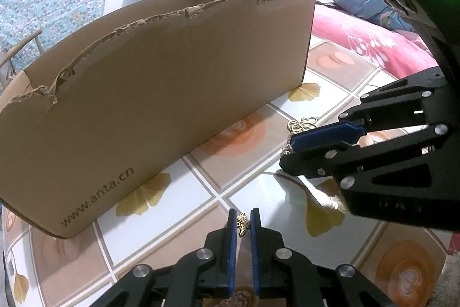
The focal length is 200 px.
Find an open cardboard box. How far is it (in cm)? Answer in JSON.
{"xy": [163, 93], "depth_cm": 11.1}
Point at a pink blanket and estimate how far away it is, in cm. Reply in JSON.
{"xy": [368, 40], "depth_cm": 28.9}
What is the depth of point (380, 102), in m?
0.11
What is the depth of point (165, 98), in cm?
11.5
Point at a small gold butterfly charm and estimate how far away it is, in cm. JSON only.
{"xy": [242, 225], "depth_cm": 12.8}
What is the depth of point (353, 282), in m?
0.06
